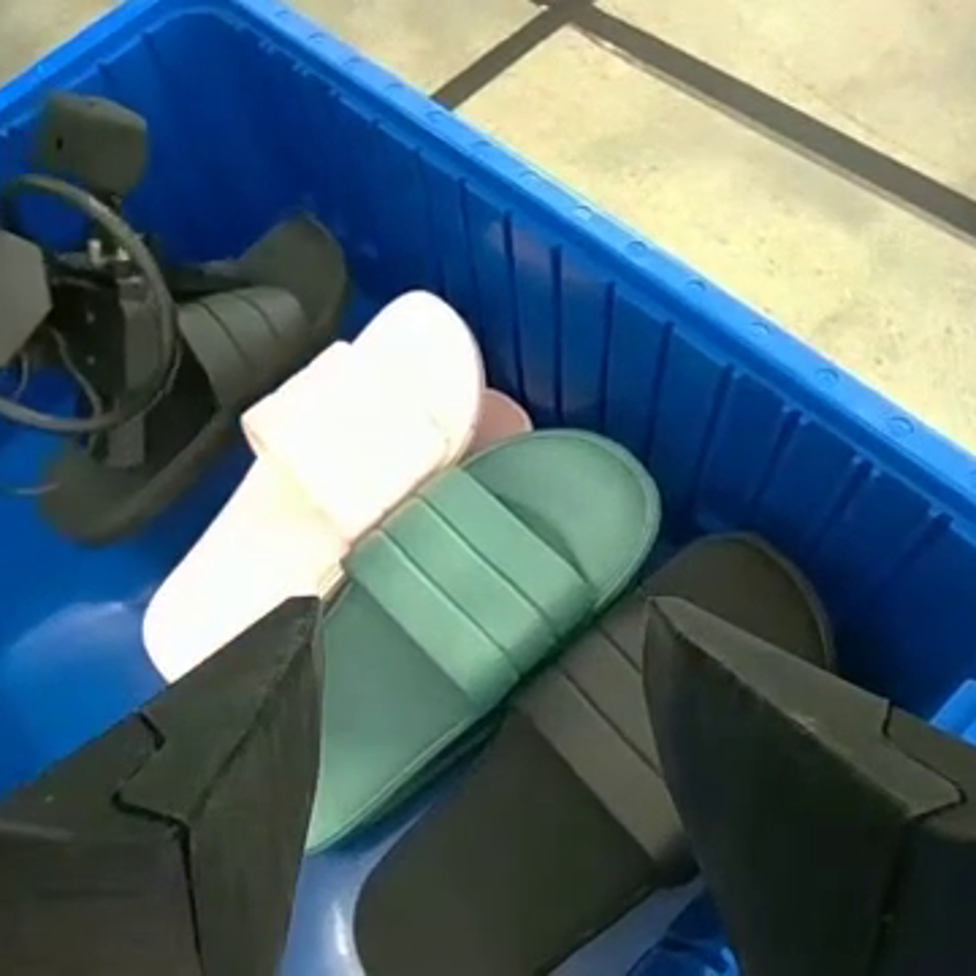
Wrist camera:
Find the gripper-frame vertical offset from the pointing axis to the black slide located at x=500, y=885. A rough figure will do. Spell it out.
Down nine inches
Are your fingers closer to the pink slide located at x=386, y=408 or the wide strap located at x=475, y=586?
The wide strap
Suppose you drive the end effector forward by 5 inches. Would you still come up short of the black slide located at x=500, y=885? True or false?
True
